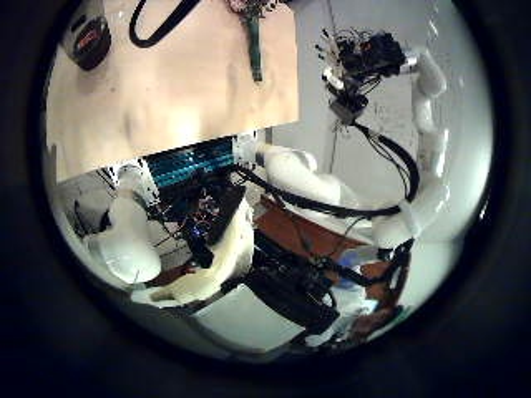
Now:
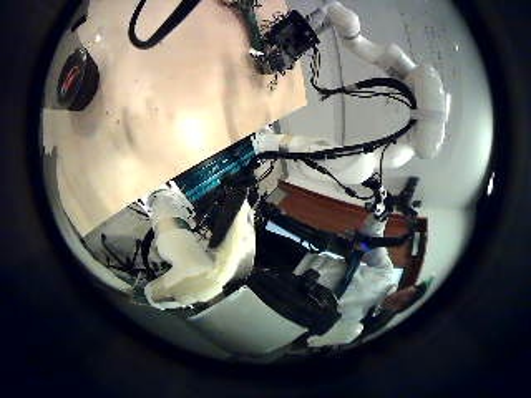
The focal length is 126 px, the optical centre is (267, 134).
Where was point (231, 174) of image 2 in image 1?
[204, 172]
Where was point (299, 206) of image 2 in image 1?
[277, 225]
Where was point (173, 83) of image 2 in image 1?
[169, 69]
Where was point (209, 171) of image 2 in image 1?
[184, 162]
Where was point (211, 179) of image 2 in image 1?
[183, 171]
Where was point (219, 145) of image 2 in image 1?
[198, 137]
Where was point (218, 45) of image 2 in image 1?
[219, 46]
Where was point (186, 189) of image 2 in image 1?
[156, 173]
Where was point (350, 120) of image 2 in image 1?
[342, 146]
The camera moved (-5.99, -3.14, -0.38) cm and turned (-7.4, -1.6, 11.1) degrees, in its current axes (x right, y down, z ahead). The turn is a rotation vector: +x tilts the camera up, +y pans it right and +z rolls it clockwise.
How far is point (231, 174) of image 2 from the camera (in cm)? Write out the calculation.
Match in image 1: (204, 172)
Lens distortion: too large to triangulate
Depth ≈ 47.1 cm
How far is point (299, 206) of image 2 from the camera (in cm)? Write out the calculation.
Match in image 1: (277, 225)
Lens distortion: too large to triangulate
Depth ≈ 146.6 cm
